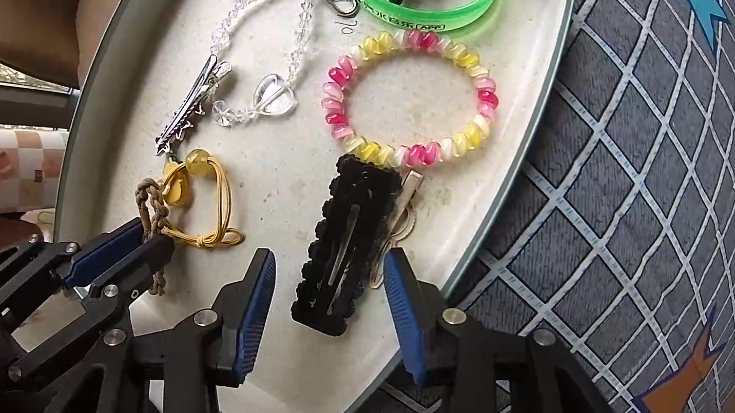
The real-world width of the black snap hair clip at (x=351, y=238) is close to 0.027 m.
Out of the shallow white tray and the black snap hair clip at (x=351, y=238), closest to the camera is the shallow white tray.
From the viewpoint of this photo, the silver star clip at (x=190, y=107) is 0.146 m away.
